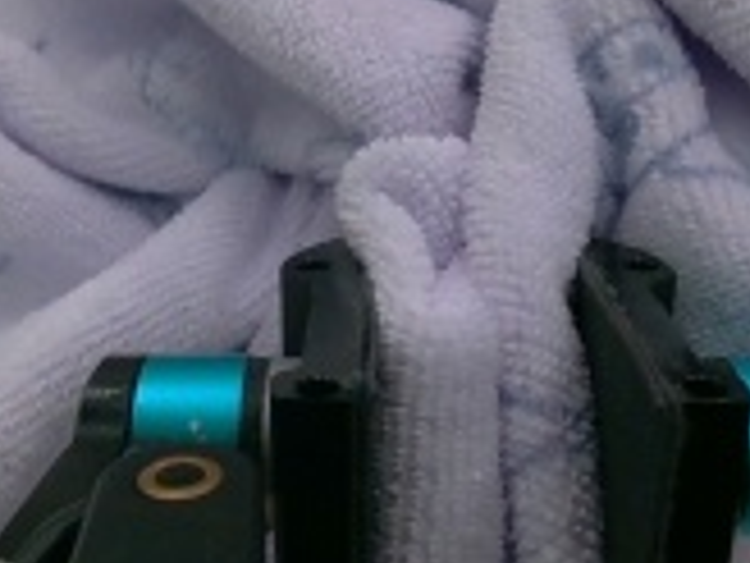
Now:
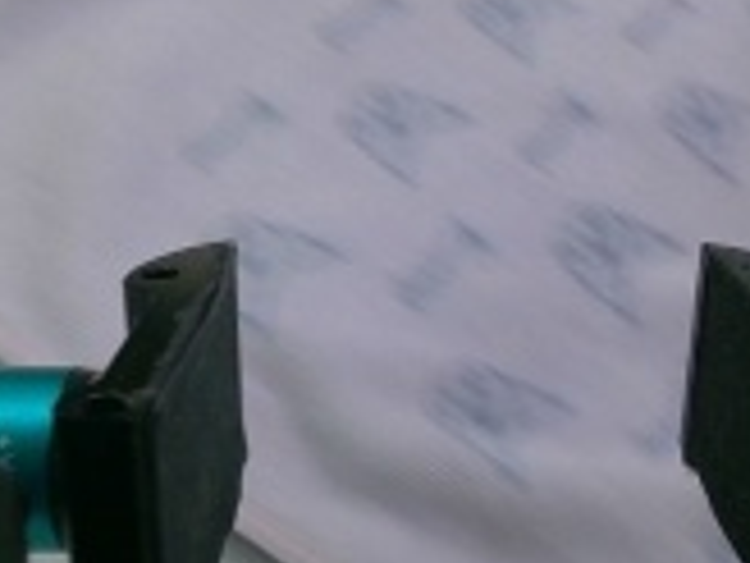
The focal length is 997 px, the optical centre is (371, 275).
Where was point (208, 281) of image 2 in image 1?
on the gripper
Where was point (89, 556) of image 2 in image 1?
on the gripper
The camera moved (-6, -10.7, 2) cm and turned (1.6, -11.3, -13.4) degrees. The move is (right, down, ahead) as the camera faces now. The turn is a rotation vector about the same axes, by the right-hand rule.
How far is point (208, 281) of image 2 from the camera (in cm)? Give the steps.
Match in image 1: it moves with the camera, so can't triangulate
Depth ~ 9.7 cm
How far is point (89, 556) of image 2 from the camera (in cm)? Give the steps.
Match in image 1: it moves with the camera, so can't triangulate
Depth ~ 7.6 cm
